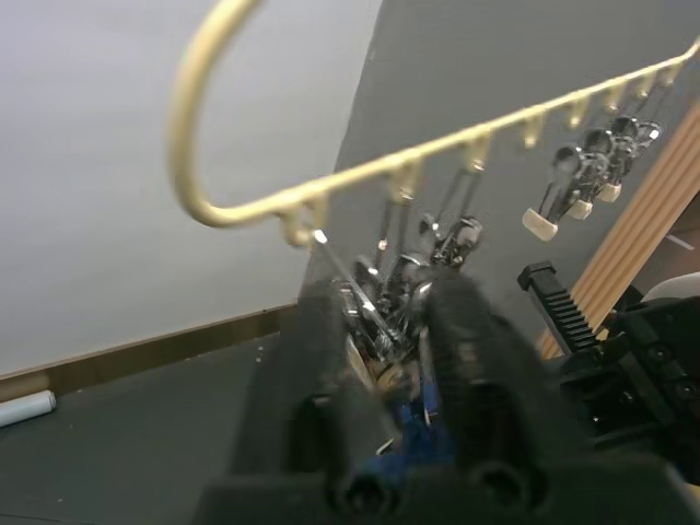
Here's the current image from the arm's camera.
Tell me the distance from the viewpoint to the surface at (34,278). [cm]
74.5 cm
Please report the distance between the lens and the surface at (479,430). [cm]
6.6 cm
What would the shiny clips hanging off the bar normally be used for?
Clips like these are normally used to grip and hang clothing or other light items.
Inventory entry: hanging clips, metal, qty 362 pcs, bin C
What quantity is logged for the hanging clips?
362 pcs
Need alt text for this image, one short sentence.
Robot gripper reaching toward metal clips hanging from a gold-coloured bar.
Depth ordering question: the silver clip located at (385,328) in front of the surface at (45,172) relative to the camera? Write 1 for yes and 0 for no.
1
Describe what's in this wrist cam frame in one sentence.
A gold-coloured metal bar with a curved end holds shiny clips on small loops, with a blurry dark gripper below it and grey and white surfaces behind.
